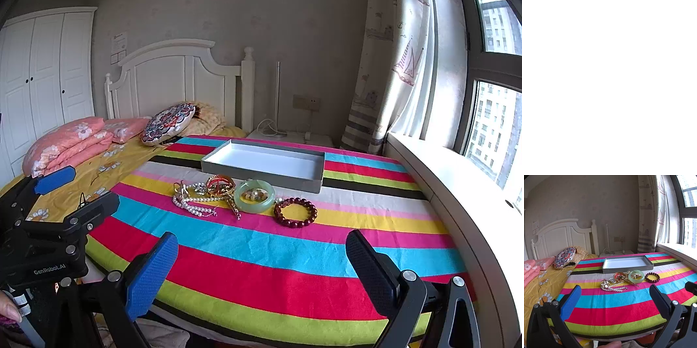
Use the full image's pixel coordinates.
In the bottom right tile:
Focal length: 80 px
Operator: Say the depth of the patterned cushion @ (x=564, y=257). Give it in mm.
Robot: 913 millimeters
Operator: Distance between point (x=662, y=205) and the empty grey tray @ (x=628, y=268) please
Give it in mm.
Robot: 796 millimeters
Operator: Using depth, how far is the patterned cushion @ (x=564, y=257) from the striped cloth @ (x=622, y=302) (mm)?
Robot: 918 millimeters
